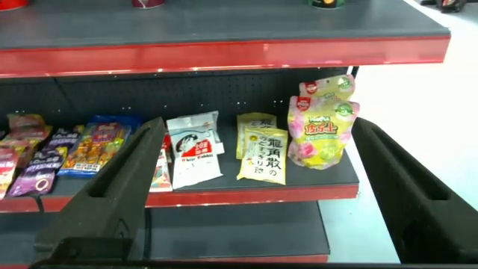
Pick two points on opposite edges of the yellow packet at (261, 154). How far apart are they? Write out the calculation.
Actual size ~ 12.1 cm
Edge pixels: (243, 152), (284, 157)
Apparent size = sqrt((284 - 243)**2 + (157 - 152)**2) = 41 px
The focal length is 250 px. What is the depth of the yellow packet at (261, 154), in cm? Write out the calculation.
Depth = focal length * actual size / apparent size = 250 * 12.1 / 41 = 73.8 cm
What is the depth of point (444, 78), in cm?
203.6
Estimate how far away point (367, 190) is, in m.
1.354
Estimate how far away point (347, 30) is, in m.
0.364
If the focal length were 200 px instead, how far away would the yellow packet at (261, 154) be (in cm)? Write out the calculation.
Depth = focal length * actual size / apparent size = 200 * 12.1 / 41 = 59.0 cm
